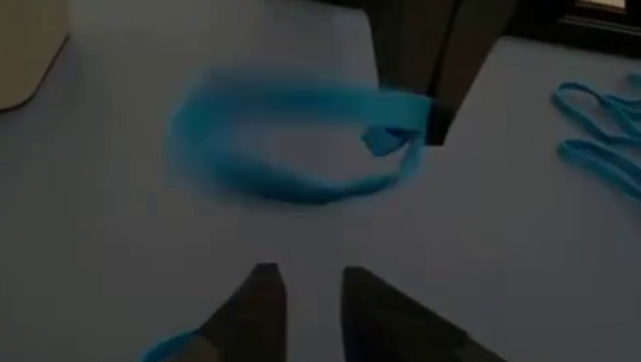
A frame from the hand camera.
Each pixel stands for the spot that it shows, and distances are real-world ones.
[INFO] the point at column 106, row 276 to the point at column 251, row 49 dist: 8.8in
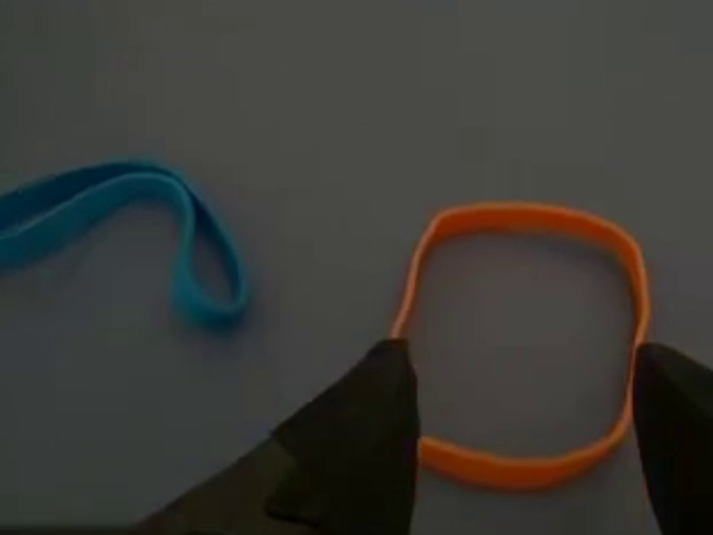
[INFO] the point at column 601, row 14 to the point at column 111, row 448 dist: 7.0in
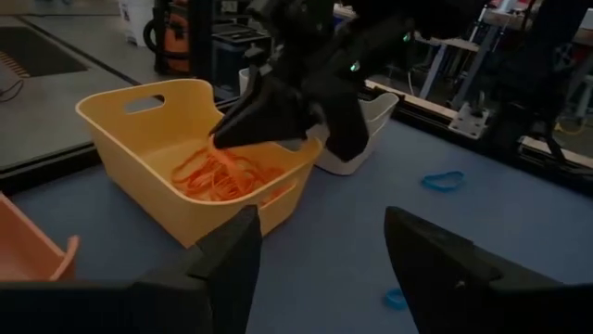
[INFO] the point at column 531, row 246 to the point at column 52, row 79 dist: 121.3in
